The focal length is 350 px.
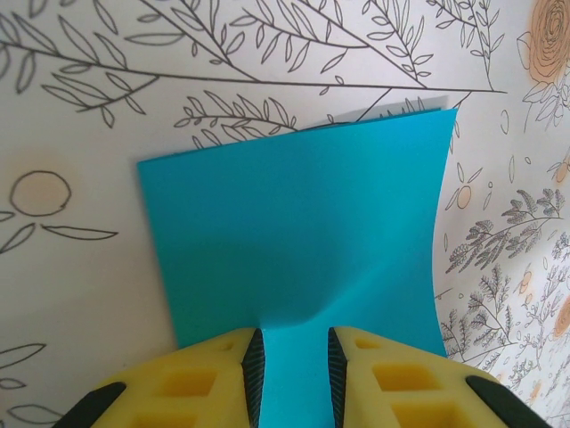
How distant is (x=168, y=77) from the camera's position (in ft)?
0.21

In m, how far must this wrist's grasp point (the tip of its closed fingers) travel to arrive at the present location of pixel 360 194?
0.04

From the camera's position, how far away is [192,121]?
69 mm

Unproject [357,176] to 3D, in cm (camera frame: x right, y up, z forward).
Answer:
(1.9, 1.1, 9.6)

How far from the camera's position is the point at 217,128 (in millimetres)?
72

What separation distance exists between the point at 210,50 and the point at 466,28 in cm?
8.5

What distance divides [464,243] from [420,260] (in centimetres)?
2.9

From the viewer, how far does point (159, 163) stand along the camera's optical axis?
6.7cm

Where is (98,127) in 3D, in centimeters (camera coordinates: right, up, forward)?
(-3.3, 1.5, 6.0)

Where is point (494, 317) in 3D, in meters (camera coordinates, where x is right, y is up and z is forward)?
(0.110, -0.055, 0.183)

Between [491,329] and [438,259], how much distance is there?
0.276 feet

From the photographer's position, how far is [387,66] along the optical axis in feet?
0.30

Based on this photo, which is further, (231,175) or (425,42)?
(425,42)

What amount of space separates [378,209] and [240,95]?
0.180 ft

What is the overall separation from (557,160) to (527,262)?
0.06 metres

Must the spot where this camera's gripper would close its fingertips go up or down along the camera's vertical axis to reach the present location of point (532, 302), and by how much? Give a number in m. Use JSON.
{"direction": "down", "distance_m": 0.019}

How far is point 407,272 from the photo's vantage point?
124 millimetres

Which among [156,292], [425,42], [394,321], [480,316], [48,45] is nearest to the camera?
[48,45]

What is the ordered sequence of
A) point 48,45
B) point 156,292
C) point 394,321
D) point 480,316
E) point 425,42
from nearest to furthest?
point 48,45
point 156,292
point 425,42
point 394,321
point 480,316

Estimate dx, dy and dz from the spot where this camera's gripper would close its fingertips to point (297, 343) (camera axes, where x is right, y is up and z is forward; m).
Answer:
(0.001, -0.004, 0.009)

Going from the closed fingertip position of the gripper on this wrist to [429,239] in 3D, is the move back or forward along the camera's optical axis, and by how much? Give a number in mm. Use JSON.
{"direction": "forward", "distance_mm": 32}

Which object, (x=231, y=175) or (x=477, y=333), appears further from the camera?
(x=477, y=333)

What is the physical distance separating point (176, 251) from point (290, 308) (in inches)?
1.50

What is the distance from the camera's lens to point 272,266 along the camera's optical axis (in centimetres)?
8.9

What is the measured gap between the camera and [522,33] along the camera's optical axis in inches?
4.89

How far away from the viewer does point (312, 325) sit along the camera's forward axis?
0.341ft

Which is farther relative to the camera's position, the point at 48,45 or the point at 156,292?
the point at 156,292
